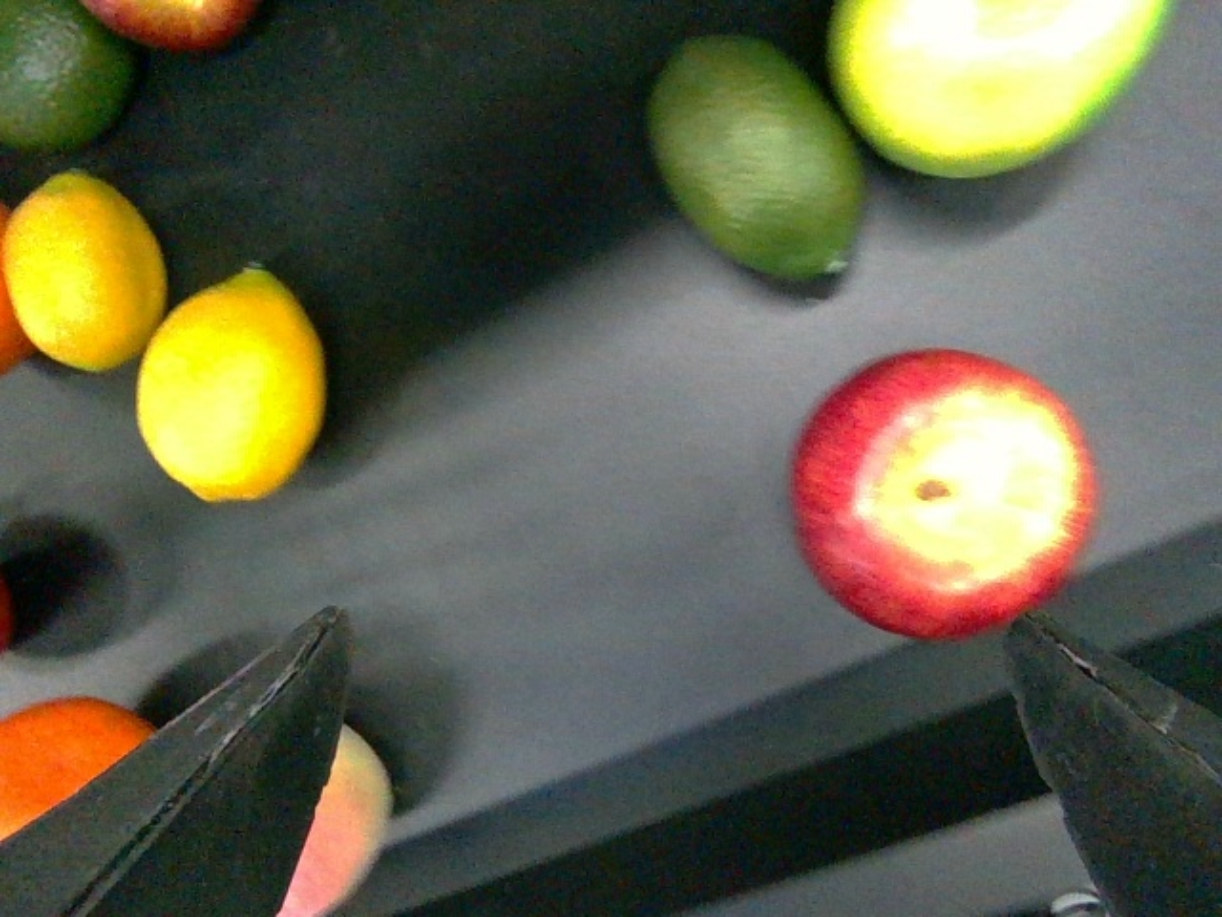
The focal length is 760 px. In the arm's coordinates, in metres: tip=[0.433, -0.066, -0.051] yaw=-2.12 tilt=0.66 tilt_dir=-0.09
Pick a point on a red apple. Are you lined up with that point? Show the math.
Red apple: at (942, 491)
Spot straight below the gripper: (794, 564)
Offset right in the image ~ 0.043 m
Offset up in the image ~ 0.022 m
Image right, in the arm's axes = (cos(yaw), sin(yaw)) = (cos(-2.12), sin(-2.12)) = (-0.522, -0.853)
Image up, in the arm's axes = (-sin(yaw), cos(yaw)) = (0.853, -0.522)
Move = offset right * image right + offset up * image up = 0.043 * (-0.522, -0.853) + 0.022 * (0.853, -0.522) = (-0.004, -0.048) m
New position = tip + move = (0.433, -0.066) + (-0.004, -0.048) = (0.429, -0.114) m
Distance to move = sqrt((-0.004)**2 + (-0.048)**2) = 0.048 m
Lined up (within 0.02 m)? 0.048 >= 0.02, so no
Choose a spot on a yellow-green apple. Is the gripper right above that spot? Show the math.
Yellow-green apple: at (995, 58)
Spot straight below the gripper: (794, 564)
Offset right in the image ~ 0.056 m
Offset up in the image ~ 0.129 m
Image right, in the arm's axes = (cos(yaw), sin(yaw)) = (cos(-2.12), sin(-2.12)) = (-0.522, -0.853)
Image up, in the arm's axes = (-sin(yaw), cos(yaw)) = (0.853, -0.522)
Move = offset right * image right + offset up * image up = 0.056 * (-0.522, -0.853) + 0.129 * (0.853, -0.522) = (0.081, -0.115) m
New position = tip + move = (0.433, -0.066) + (0.081, -0.115) = (0.514, -0.181) m
Distance to move = sqrt(0.081**2 + (-0.115)**2) = 0.141 m
Lined up (within 0.02 m)? 0.141 >= 0.02, so no
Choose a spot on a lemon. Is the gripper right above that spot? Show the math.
Lemon: at (231, 384)
Spot straight below the gripper: (794, 564)
Offset right in the image ~ -0.193 m
Offset up in the image ~ 0.060 m
Image right, in the arm's axes = (cos(yaw), sin(yaw)) = (cos(-2.12), sin(-2.12)) = (-0.522, -0.853)
Image up, in the arm's axes = (-sin(yaw), cos(yaw)) = (0.853, -0.522)
Move = offset right * image right + offset up * image up = -0.193 * (-0.522, -0.853) + 0.060 * (0.853, -0.522) = (0.152, 0.133) m
New position = tip + move = (0.433, -0.066) + (0.152, 0.133) = (0.585, 0.067) m
Distance to move = sqrt(0.152**2 + 0.133**2) = 0.202 m
Lined up (within 0.02 m)? 0.202 >= 0.02, so no
